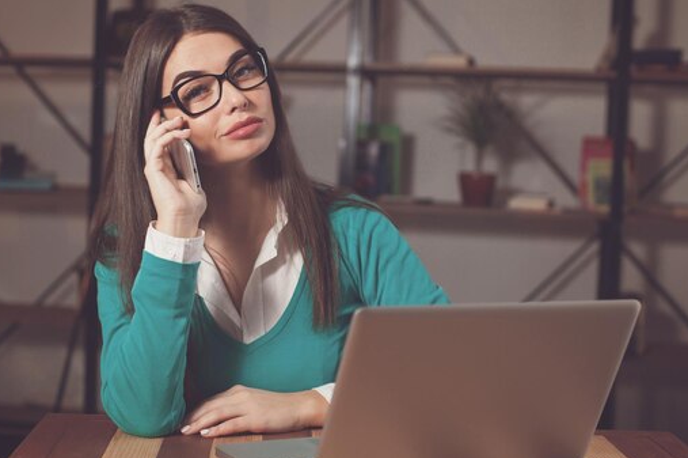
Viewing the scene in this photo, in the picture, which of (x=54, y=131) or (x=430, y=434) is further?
(x=54, y=131)

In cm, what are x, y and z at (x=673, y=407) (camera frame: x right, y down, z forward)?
(122, 66, 381)

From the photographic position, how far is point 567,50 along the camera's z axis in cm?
378

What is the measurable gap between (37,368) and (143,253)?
2.77m

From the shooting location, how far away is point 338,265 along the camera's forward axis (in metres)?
1.77

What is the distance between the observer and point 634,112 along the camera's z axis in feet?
12.4

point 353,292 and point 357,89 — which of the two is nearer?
point 353,292

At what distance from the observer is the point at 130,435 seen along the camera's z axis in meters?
1.34

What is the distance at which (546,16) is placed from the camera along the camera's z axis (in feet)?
12.4

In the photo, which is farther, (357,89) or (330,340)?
(357,89)

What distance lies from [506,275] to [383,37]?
1005mm

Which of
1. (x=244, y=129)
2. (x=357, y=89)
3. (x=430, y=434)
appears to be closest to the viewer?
(x=430, y=434)

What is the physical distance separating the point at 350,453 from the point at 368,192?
2.60 meters

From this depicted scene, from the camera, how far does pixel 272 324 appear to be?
1.68 m

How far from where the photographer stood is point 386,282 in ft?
5.84

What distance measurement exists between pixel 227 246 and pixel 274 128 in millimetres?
222

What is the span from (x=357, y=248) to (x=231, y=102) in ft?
1.19

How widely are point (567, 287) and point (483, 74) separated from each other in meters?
0.92

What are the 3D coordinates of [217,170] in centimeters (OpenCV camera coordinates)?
(-22, -10, 179)

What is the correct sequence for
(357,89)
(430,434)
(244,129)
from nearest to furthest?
1. (430,434)
2. (244,129)
3. (357,89)

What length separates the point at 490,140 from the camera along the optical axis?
12.0 feet

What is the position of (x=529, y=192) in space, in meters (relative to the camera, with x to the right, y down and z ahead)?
(0.69, -0.14, 3.81)

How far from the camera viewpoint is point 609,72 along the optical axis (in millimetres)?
3464
